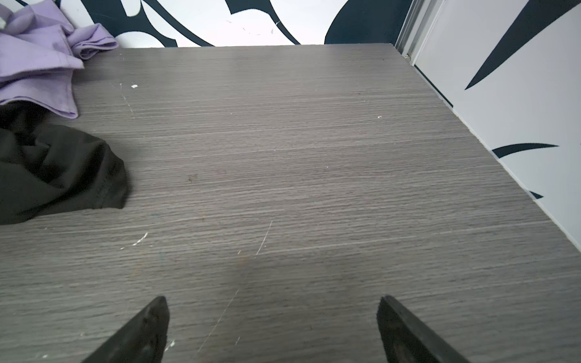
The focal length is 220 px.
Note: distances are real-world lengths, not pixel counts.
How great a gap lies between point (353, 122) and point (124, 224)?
24.7cm

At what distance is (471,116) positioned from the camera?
34.5 centimetres

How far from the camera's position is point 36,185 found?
0.13 meters

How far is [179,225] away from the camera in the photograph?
163 millimetres

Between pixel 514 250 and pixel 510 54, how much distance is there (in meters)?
0.25

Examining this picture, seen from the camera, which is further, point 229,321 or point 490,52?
point 490,52

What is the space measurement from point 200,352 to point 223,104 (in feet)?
0.76

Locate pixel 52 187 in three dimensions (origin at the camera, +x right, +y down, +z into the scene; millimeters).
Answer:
(-163, 3, 136)

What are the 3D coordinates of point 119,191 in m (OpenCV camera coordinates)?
(-0.138, 0.007, 0.165)

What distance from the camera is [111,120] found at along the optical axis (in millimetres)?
229

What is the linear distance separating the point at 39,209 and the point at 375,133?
310 mm

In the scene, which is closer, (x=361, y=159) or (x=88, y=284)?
(x=88, y=284)

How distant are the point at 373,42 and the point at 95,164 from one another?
482 mm

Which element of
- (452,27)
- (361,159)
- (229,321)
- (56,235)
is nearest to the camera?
(229,321)

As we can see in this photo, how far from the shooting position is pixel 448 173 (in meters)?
0.22

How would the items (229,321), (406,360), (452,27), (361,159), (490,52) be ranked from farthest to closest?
1. (452,27)
2. (490,52)
3. (361,159)
4. (229,321)
5. (406,360)

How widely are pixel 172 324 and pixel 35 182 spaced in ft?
0.42

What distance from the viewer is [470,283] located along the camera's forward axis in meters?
0.16

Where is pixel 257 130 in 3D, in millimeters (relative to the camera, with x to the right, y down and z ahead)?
(-37, -54, 238)

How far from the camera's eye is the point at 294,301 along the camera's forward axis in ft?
0.46

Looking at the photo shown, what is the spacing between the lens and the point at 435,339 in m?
0.07

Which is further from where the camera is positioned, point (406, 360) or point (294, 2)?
point (294, 2)

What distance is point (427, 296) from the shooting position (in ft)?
0.49
